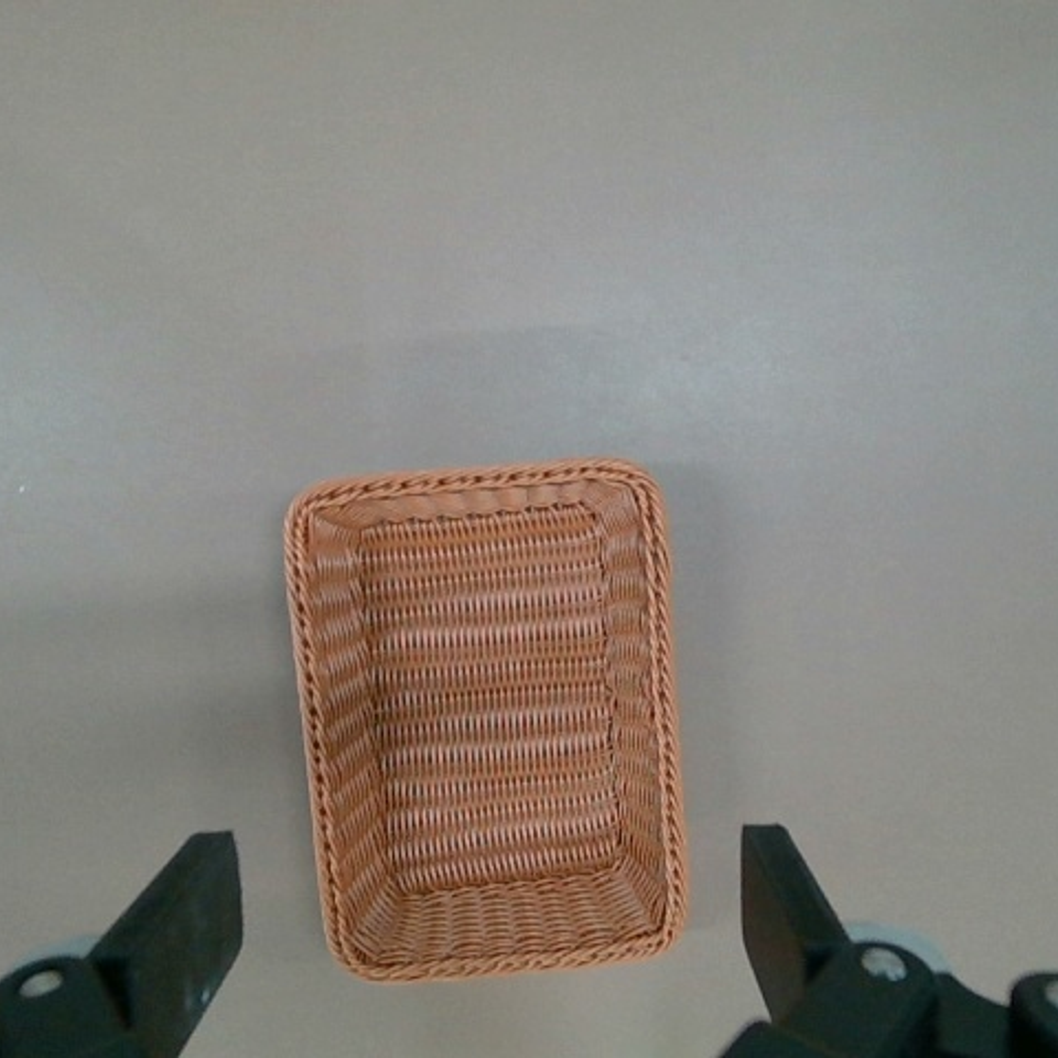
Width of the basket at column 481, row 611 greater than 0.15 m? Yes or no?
yes
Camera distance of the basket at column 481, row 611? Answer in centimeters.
60.6
